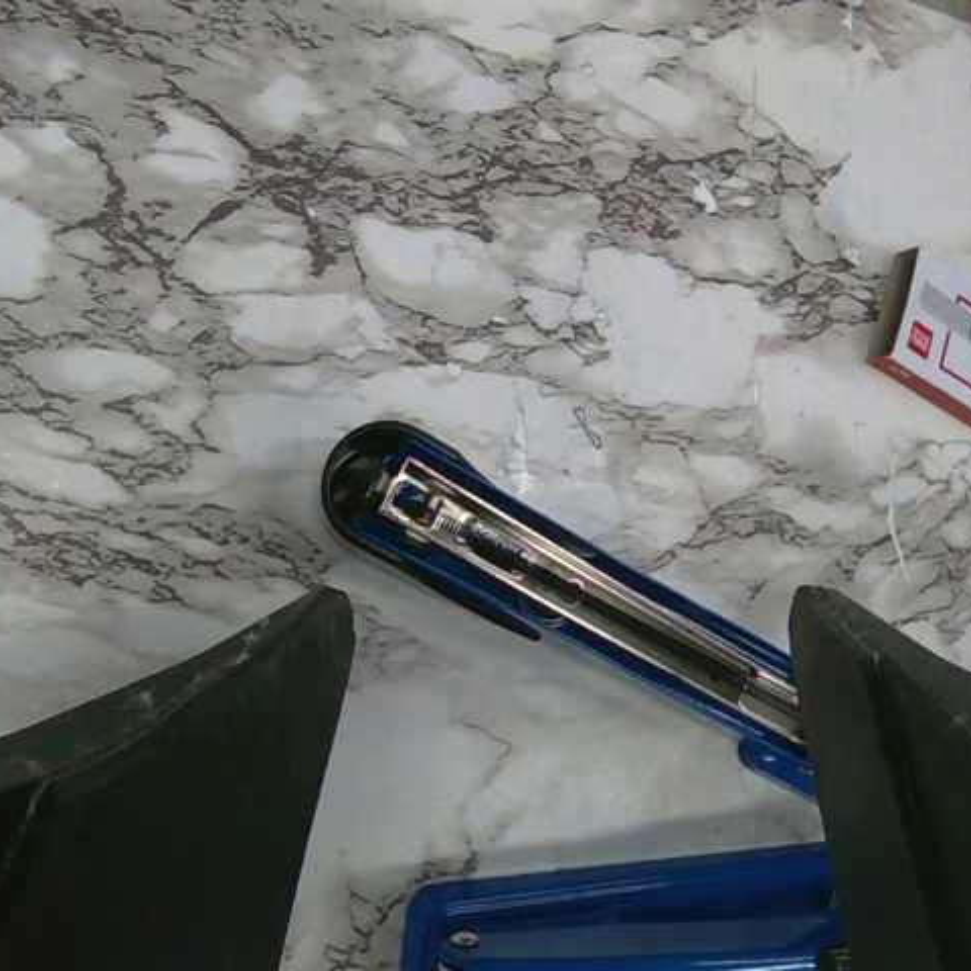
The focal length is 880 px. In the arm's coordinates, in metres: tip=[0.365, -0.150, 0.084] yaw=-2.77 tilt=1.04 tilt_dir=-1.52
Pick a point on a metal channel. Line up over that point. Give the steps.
Metal channel: at (439, 514)
Going straight down, the gripper lands at: (481, 598)
Error right in the picture ~ -0.011 m
Error up in the picture ~ 0.017 m
Picture right, in the arm's axes = (cos(yaw), sin(yaw)) = (cos(-2.77), sin(-2.77)) = (-0.932, -0.363)
Picture up, in the arm's axes = (-sin(yaw), cos(yaw)) = (0.363, -0.932)
Move = error right * picture right + error up * picture up = -0.011 * (-0.932, -0.363) + 0.017 * (0.363, -0.932) = (0.016, -0.012) m
Target = tip + move = (0.365, -0.150) + (0.016, -0.012) = (0.381, -0.162) m
Length of the move = sqrt(0.016**2 + (-0.012)**2) = 0.02000 m
Lined up to begin with (within 0.02 m)? 0.02000 >= 0.02, so no
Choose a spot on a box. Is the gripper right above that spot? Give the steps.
Box: at (957, 348)
Going straight down, the gripper lands at: (481, 598)
Error right in the picture ~ 0.162 m
Error up in the picture ~ 0.076 m
Picture right, in the arm's axes = (cos(yaw), sin(yaw)) = (cos(-2.77), sin(-2.77)) = (-0.932, -0.363)
Picture up, in the arm's axes = (-sin(yaw), cos(yaw)) = (0.363, -0.932)
Move = error right * picture right + error up * picture up = 0.162 * (-0.932, -0.363) + 0.076 * (0.363, -0.932) = (-0.123, -0.130) m
Target = tip + move = (0.365, -0.150) + (-0.123, -0.130) = (0.242, -0.280) m
Length of the move = sqrt((-0.123)**2 + (-0.130)**2) = 0.179 m
Lined up (within 0.02 m)? 0.179 >= 0.02, so no
